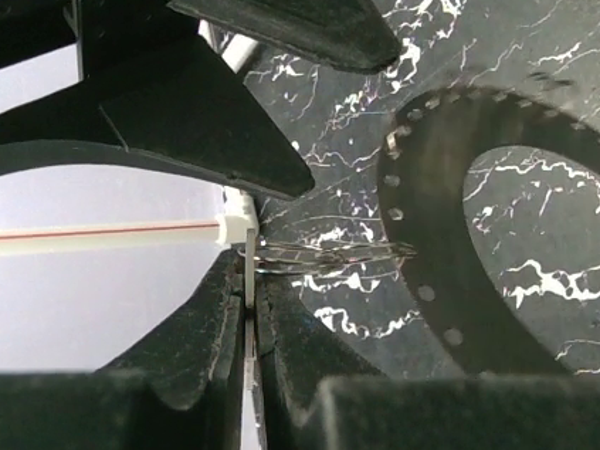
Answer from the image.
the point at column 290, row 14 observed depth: 14.2 cm
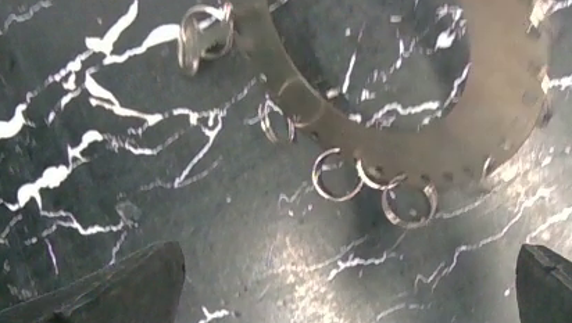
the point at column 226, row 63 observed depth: 28.5 cm
